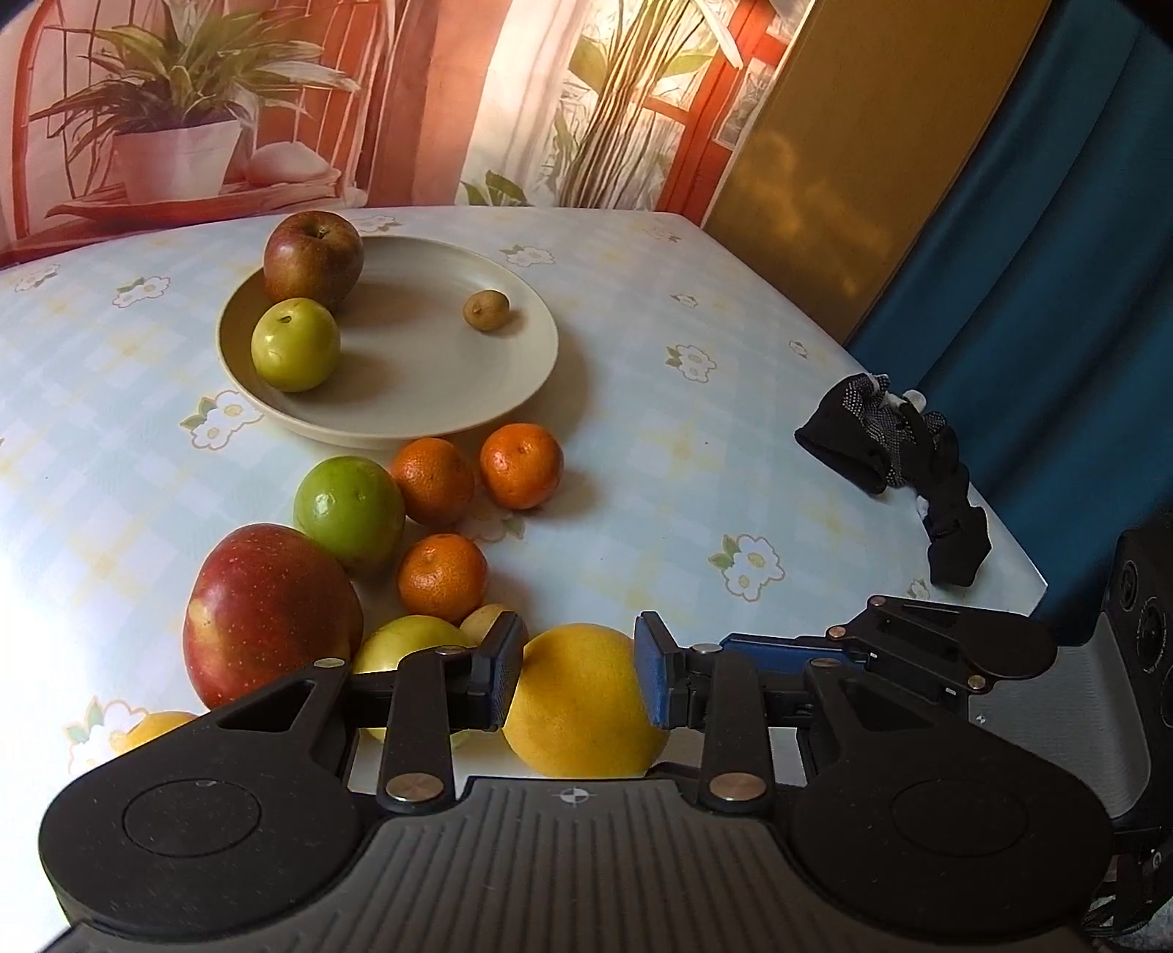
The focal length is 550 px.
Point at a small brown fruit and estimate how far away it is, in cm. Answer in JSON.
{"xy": [486, 309], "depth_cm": 31.4}
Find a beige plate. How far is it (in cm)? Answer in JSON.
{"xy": [417, 372], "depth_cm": 29.0}
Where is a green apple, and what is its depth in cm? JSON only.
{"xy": [295, 336], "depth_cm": 22.8}
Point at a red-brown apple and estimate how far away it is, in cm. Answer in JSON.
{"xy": [315, 249], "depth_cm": 25.3}
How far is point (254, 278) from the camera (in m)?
0.268
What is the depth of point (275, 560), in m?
0.145
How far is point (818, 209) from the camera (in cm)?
68.2
